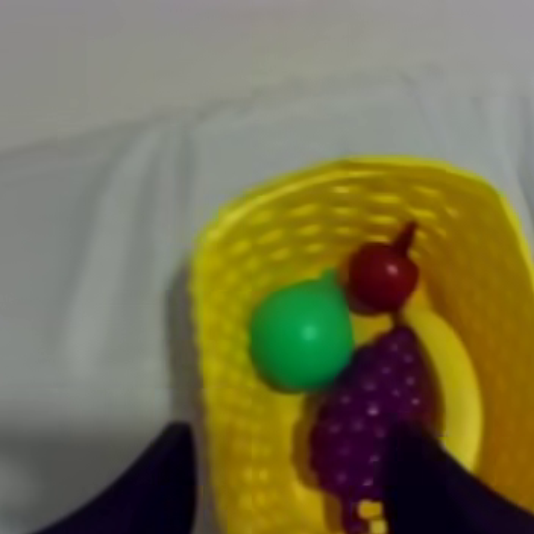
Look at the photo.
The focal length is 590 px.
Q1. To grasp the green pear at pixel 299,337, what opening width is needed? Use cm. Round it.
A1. Maybe 7cm.

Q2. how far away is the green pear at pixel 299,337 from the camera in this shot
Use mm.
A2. 366mm.

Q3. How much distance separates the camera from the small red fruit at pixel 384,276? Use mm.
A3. Looks like 392mm.

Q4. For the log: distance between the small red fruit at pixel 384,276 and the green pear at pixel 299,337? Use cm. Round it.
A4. Straight line: 7cm.

